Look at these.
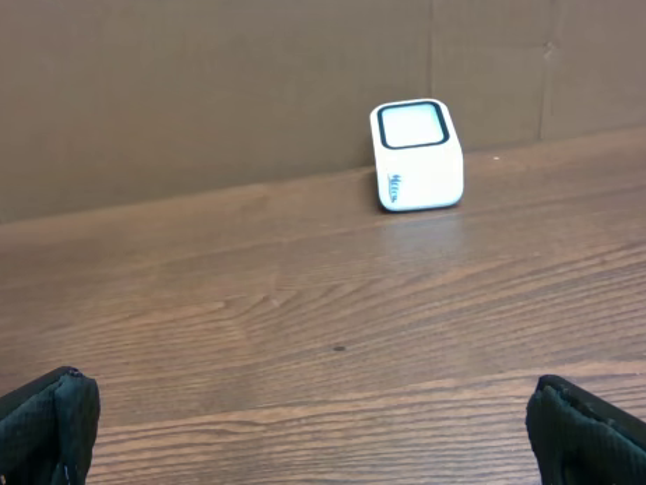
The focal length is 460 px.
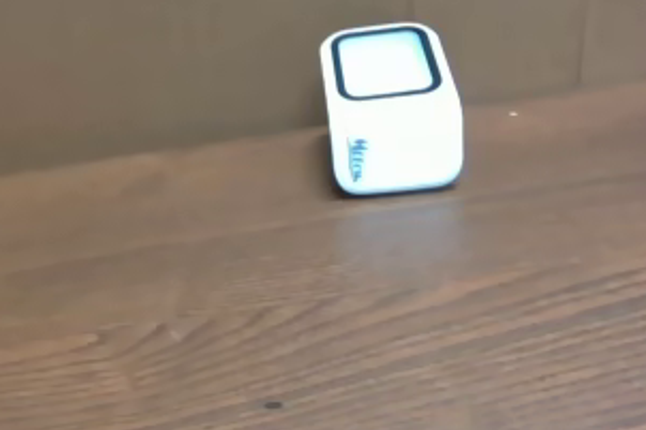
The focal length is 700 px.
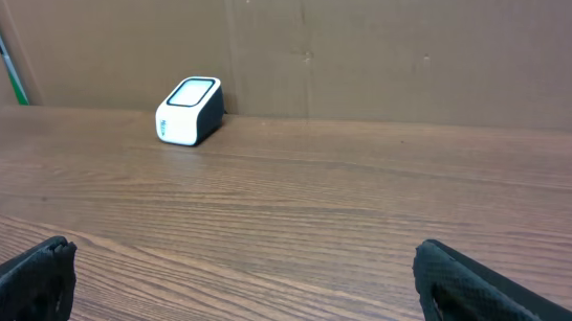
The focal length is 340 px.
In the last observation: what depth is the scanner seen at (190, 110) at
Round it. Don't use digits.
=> Fifty-eight centimetres.
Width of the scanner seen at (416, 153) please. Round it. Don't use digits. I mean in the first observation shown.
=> Nine centimetres.
